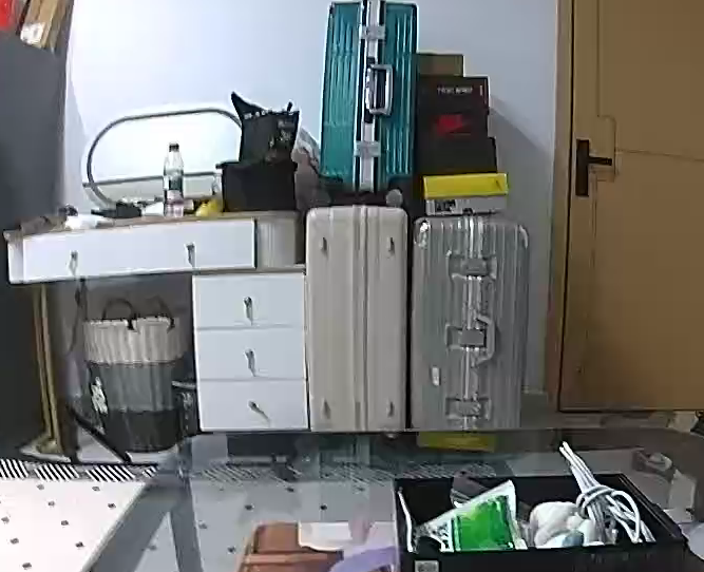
What's the depth to the door located at (657, 154)? Give it in m. Digits only. Answer: 2.3
What's the depth to the point at (575, 96)? Give it in m. Digits only. Answer: 2.3
What's the depth to the point at (226, 84)? Give it in m. Digits only. Answer: 2.3
What's the depth to the green packet located at (479, 529)? Give it in m. Digits only. Answer: 0.4
What's the depth to the point at (214, 177)? Give it in m. Digits only. Answer: 2.1
